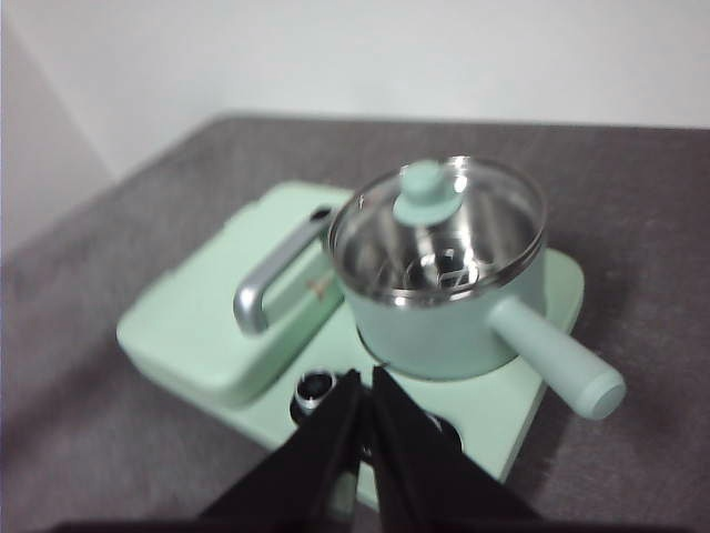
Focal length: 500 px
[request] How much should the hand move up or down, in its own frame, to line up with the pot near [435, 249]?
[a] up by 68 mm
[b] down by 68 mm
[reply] [b]
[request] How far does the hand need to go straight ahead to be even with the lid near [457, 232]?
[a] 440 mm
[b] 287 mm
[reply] [b]
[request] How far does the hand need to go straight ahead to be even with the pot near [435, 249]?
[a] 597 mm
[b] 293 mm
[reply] [b]
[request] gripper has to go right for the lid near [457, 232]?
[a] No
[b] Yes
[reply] [b]
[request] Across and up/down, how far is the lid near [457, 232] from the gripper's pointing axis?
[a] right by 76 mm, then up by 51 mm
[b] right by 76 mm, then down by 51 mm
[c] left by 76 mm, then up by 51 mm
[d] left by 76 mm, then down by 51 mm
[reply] [b]
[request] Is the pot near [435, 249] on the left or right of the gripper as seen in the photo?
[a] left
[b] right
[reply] [b]
